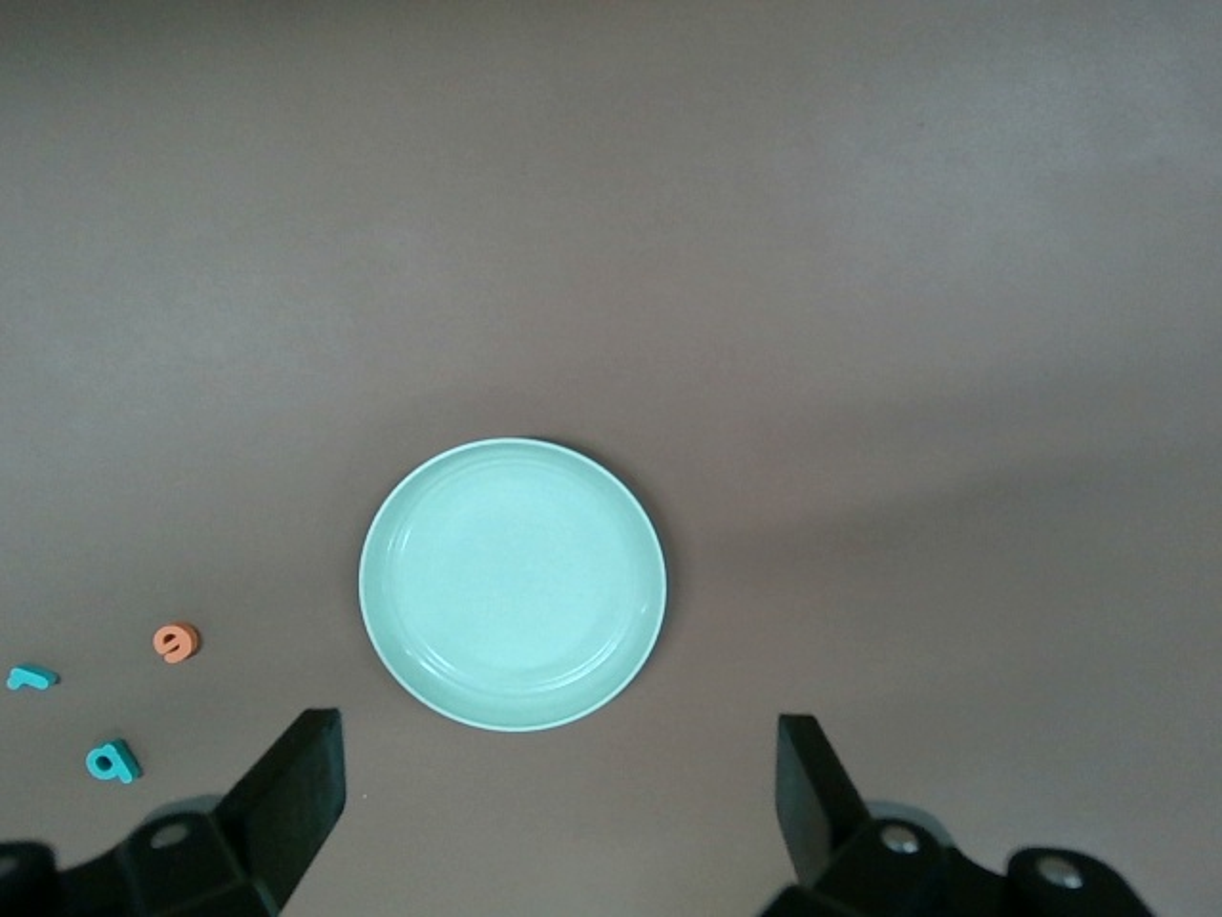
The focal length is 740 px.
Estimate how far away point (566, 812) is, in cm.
53.2
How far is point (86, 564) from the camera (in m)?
0.493
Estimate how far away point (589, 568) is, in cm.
49.5
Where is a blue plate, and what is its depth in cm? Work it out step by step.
Pixel: (516, 568)
Endpoints: (359, 585), (665, 585)
Span in pixels = 665 - 359 = 306 px
Real span ≈ 19.7 cm
Distance = focal length · real span / span in pixels = 740 · 19.7 / 306 = 47.6 cm
